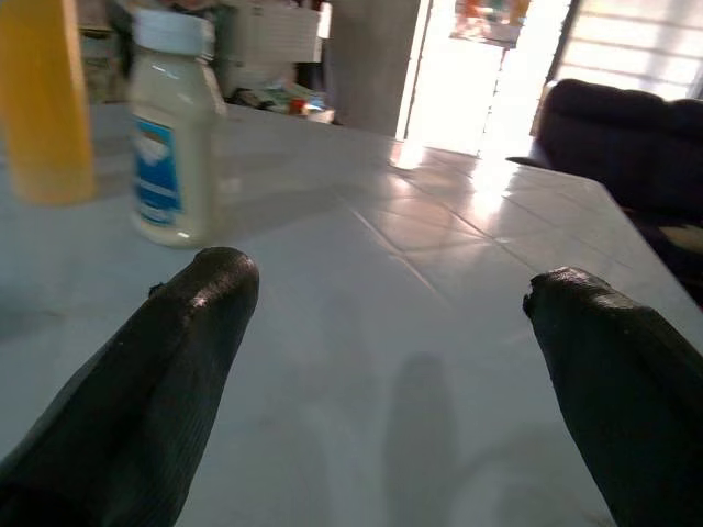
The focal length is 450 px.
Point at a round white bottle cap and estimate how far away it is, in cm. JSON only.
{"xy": [167, 32], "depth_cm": 23.2}
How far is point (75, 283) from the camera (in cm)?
23.8
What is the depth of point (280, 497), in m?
0.148
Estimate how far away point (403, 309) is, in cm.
26.8
